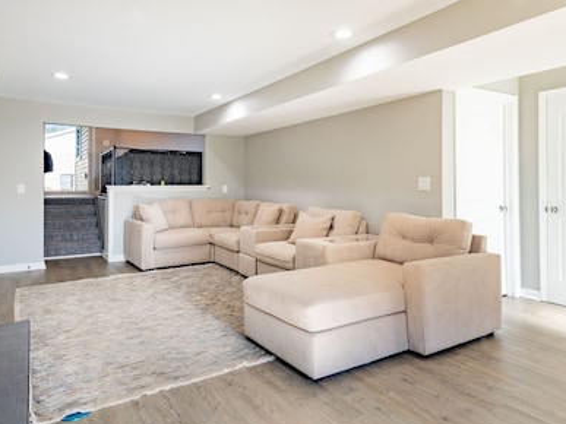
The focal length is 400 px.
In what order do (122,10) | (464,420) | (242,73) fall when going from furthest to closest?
(242,73) → (122,10) → (464,420)

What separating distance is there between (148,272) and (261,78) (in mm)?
2907

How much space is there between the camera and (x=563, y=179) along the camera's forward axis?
396 centimetres

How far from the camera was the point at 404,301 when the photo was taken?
9.28 ft

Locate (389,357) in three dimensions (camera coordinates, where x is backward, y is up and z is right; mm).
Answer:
(-2837, -982, 725)

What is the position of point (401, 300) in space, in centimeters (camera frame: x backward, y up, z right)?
(-281, -59, 81)

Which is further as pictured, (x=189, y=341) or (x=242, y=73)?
(x=242, y=73)

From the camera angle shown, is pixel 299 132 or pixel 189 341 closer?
pixel 189 341

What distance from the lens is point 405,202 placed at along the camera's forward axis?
4133mm

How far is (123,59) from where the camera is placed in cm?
358

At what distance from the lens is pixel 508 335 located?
3.26 metres

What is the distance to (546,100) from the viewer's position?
4.03m

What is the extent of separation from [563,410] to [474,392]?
16.3 inches

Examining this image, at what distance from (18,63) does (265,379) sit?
362cm

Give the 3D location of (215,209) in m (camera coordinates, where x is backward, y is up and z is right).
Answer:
(-6.52, 0.05, -1.10)

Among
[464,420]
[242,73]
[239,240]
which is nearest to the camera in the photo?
[464,420]

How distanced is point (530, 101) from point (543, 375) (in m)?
2.83

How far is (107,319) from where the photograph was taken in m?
3.51

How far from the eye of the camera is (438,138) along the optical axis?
3.75 metres

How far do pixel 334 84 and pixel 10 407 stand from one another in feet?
10.3

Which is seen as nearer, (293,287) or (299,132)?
(293,287)

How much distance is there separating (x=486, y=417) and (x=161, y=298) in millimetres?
3006

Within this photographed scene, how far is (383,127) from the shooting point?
4.33 m
